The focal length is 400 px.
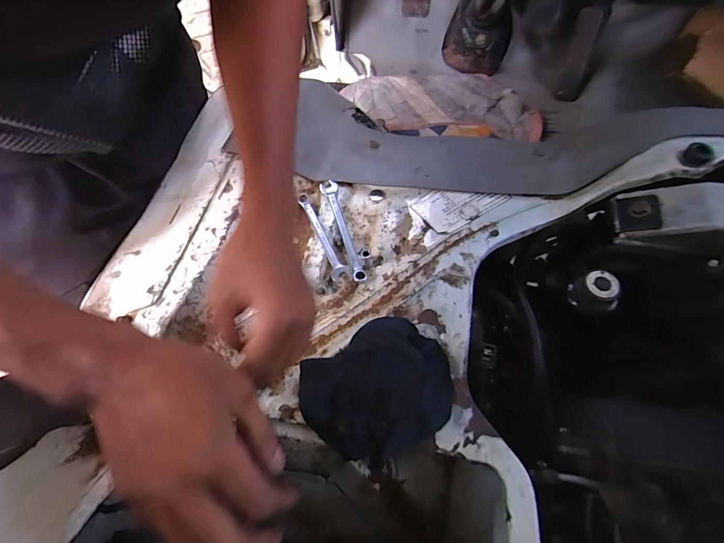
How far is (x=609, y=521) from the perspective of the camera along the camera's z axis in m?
0.357

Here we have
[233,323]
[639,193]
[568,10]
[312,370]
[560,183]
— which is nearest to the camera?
[233,323]

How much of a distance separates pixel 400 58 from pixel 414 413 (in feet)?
3.031

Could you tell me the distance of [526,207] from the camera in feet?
1.604

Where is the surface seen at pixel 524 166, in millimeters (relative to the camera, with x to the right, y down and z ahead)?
(224, -144, 540)

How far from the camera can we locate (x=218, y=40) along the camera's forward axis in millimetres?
343

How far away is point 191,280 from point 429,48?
0.874 m

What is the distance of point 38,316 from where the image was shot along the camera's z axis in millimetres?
236

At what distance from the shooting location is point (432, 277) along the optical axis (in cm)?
44.2

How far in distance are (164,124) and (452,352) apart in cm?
42.4

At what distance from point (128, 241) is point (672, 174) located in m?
0.632

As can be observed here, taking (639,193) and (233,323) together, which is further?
(639,193)

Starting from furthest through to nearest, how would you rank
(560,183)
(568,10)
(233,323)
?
(568,10)
(560,183)
(233,323)

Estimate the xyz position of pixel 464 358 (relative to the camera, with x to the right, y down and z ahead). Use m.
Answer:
(0.106, 0.089, 0.407)

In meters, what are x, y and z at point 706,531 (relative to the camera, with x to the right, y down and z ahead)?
(0.275, 0.208, 0.314)

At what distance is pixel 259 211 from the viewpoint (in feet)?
1.061

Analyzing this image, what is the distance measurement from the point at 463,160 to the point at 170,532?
51.9 centimetres

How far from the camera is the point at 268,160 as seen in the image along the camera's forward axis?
328 mm

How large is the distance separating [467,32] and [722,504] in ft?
3.011

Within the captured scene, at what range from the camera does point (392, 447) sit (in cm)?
37.3

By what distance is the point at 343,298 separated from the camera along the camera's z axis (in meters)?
0.457

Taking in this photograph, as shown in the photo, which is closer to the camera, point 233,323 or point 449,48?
point 233,323
